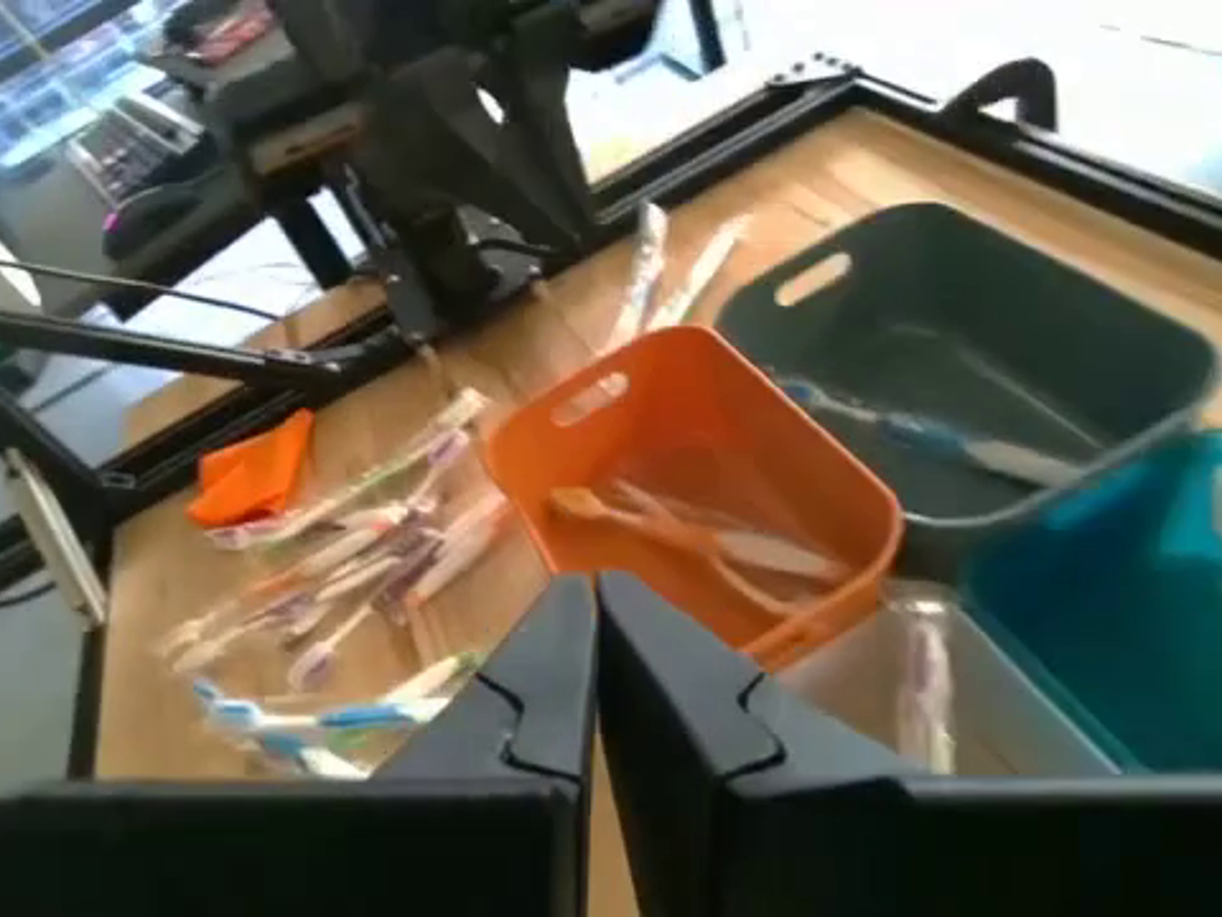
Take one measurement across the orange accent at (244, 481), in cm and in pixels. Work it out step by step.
Physical span ≈ 10.4 cm
Edge pixels: (186, 509), (306, 453)
Apparent span = √((306 - 186)² + (509 - 453)²) = 132 px
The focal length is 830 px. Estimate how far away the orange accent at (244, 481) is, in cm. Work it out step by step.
Depth = focal length · physical span / apparent span = 830 · 10.4 / 132 = 65.4 cm
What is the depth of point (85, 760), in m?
0.528
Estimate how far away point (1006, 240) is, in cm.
40.9
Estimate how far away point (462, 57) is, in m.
0.283
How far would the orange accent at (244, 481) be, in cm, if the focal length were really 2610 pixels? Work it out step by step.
Depth = focal length · physical span / apparent span = 2610 · 10.4 / 132 = 205.6 cm
